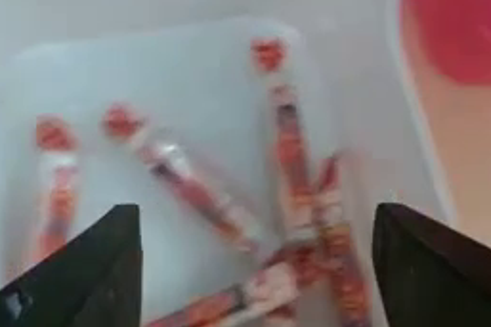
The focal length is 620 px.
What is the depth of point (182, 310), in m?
0.196
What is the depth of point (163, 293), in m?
0.205
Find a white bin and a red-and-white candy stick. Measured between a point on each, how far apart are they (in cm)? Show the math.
White bin: pixel (35, 29), depth ≈ 21.7 cm
Red-and-white candy stick: pixel (178, 173), depth ≈ 20.9 cm
Difference in the image plane ≈ 7.1 cm
Depth difference = 21.7 - 20.9 = 0.8 cm
Distance = √(difference in the image plane² + depth difference²) = √(7.1² + 0.8²) = 7.1 cm
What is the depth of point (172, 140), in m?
0.213
